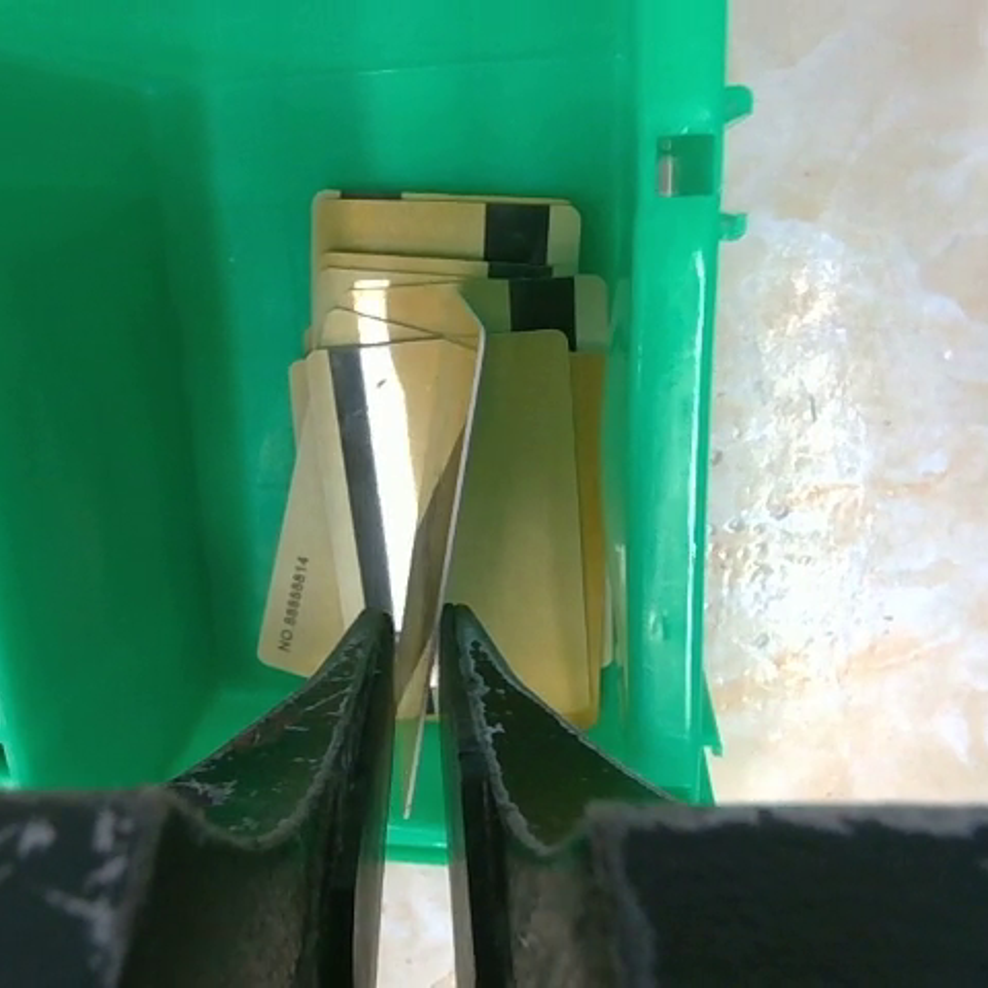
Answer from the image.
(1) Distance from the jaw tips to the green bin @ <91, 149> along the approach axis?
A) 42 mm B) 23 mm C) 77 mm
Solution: C) 77 mm
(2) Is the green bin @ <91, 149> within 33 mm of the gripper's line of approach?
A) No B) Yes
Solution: A) No
